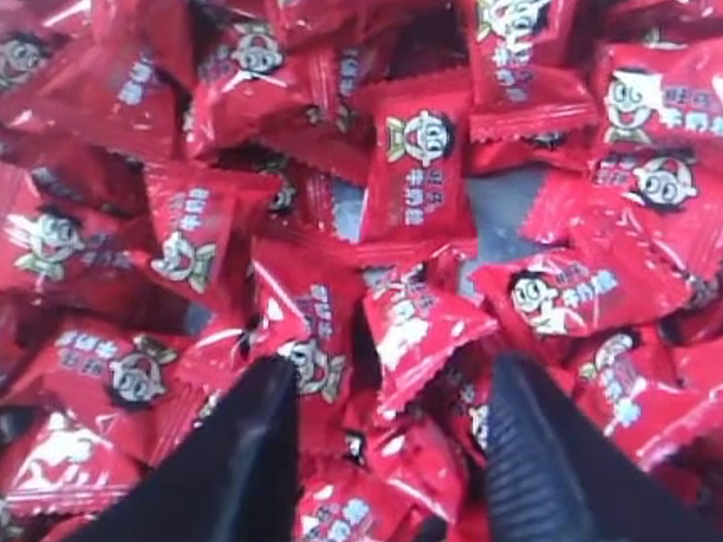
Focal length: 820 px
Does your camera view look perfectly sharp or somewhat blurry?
Somewhat blurry

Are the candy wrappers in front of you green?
No, they're red.

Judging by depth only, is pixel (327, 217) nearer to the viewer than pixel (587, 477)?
Nope.

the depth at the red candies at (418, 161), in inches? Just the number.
7.3

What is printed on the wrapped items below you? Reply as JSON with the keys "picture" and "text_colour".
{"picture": "cartoon face with black hair", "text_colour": "white"}

